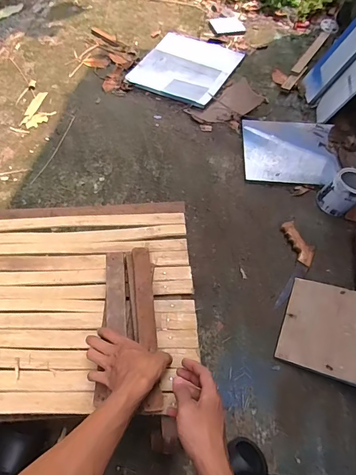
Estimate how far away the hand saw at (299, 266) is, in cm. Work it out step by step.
Edges: (289, 221), (283, 305)
Physical size ≈ 25.8 cm
Apparent size = sqrt((289 - 283)^2 + (305 - 221)^2) = 84 px
Focal length ≈ 350 px
Distance = focal length * physical size / apparent size = 350 * 25.8 / 84 = 107.5 cm
